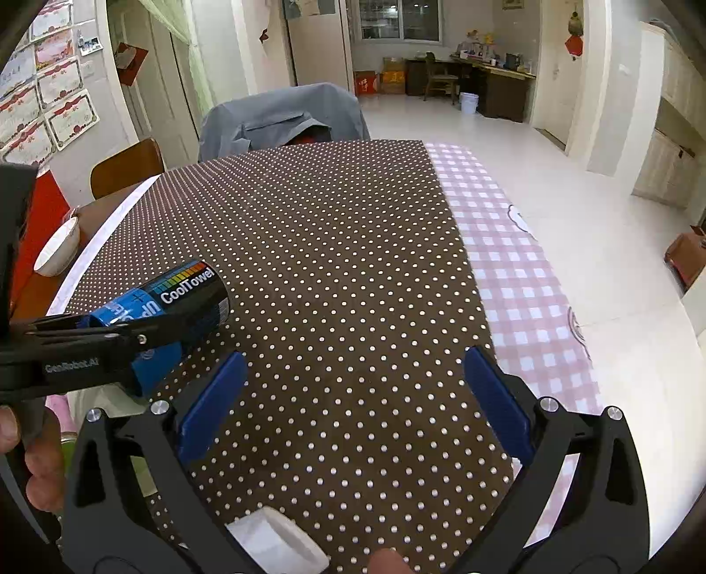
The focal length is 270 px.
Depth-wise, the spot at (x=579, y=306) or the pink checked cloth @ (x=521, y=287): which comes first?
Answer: the pink checked cloth @ (x=521, y=287)
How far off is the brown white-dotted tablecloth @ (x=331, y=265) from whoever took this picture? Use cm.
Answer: approximately 26.3 centimeters
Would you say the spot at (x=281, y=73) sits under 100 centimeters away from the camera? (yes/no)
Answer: no
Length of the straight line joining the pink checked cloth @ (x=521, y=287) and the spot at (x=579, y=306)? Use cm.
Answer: approximately 121.4 centimeters
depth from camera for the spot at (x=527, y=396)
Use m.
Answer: approximately 0.070 meters
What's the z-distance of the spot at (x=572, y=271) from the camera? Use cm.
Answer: approximately 113.1 centimeters
